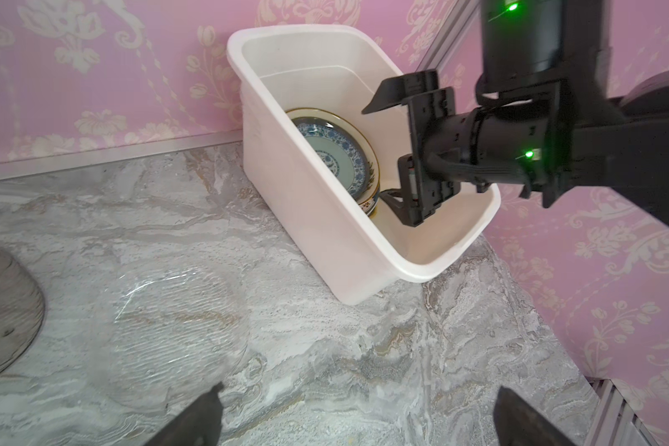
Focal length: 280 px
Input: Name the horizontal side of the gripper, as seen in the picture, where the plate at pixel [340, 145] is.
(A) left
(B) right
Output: (A) left
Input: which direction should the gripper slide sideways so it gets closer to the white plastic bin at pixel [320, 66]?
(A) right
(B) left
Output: (B) left
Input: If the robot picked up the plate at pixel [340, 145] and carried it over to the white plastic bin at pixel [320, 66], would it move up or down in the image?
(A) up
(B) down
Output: (A) up
